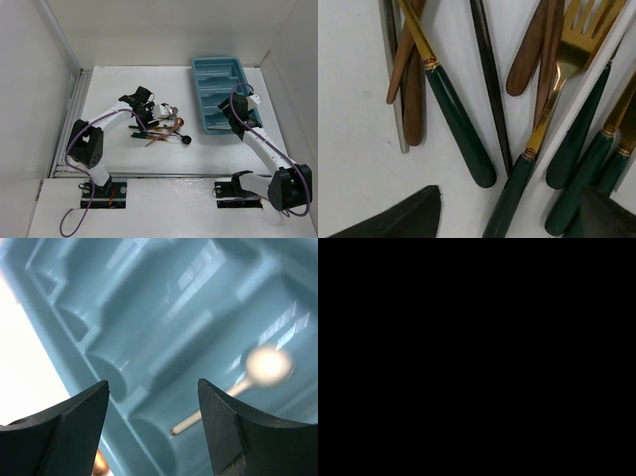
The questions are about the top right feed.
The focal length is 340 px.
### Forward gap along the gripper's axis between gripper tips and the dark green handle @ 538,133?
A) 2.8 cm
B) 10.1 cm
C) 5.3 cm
C

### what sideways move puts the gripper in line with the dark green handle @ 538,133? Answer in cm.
right: 1.6 cm

